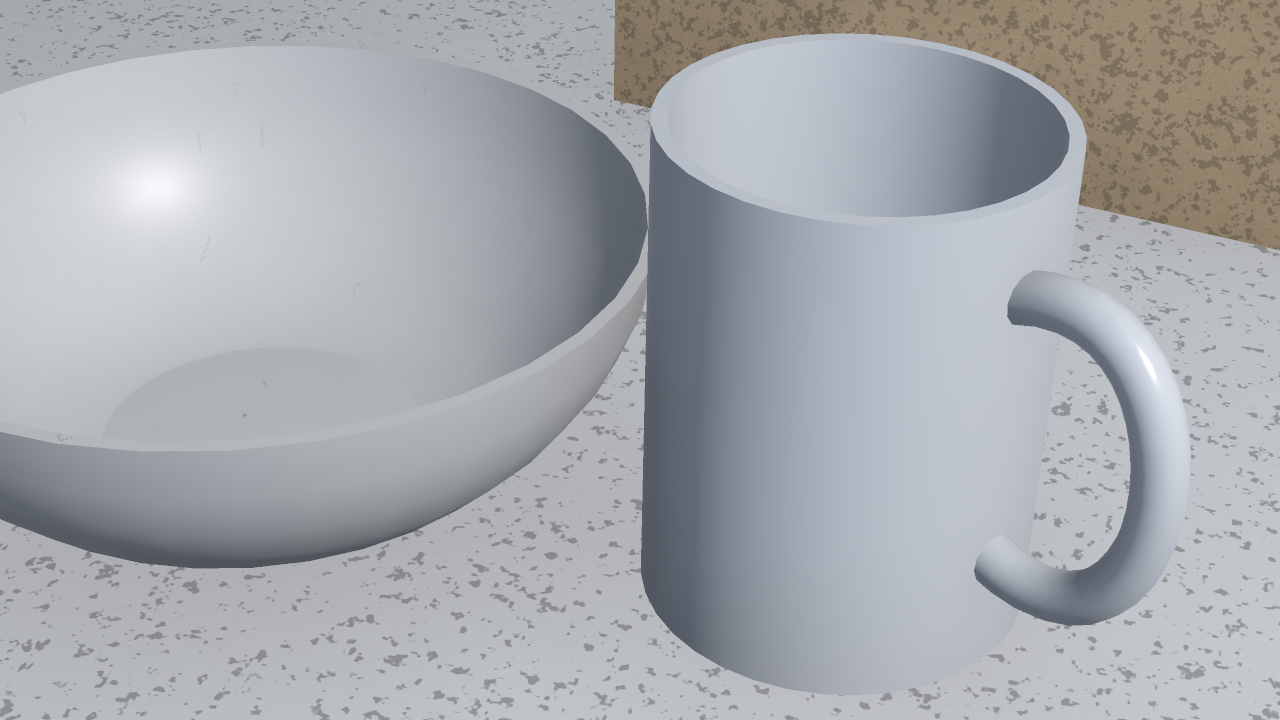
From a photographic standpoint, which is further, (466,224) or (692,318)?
(466,224)

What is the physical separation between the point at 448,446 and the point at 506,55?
28.2 centimetres

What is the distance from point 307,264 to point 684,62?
0.474 feet

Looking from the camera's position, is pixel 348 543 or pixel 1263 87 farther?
pixel 1263 87

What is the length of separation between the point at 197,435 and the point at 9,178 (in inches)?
3.07

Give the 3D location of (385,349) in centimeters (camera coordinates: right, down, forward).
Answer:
(-5.9, -0.2, 49.8)

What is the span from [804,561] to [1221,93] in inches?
8.54

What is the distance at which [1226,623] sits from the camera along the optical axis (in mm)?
427

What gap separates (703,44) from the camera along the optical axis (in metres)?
0.602

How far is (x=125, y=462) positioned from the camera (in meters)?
0.371

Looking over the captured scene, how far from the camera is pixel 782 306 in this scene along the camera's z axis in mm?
365

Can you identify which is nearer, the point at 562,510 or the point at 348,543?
the point at 348,543

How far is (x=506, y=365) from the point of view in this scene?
481 millimetres

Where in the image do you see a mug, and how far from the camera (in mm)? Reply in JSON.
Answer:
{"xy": [875, 364], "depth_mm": 367}

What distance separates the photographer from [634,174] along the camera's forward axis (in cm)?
46.0

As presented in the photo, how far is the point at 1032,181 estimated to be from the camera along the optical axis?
40.6 centimetres

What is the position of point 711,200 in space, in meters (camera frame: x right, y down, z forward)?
(0.012, -0.027, 0.364)

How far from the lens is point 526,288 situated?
491 millimetres
